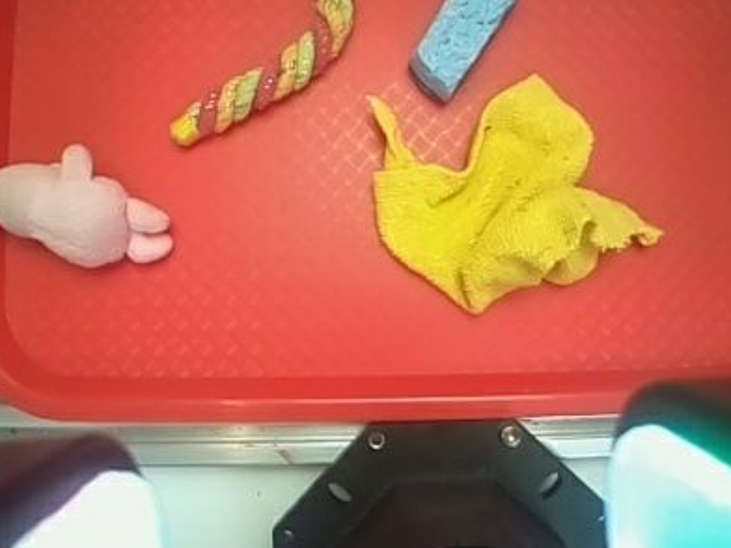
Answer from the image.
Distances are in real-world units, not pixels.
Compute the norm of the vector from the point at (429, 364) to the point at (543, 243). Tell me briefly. Looks like 81 mm.
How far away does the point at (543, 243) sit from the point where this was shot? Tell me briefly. Around 237 mm.
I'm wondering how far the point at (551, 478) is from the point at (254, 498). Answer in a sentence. My estimate is 134 mm.
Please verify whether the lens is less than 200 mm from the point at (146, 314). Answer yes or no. No
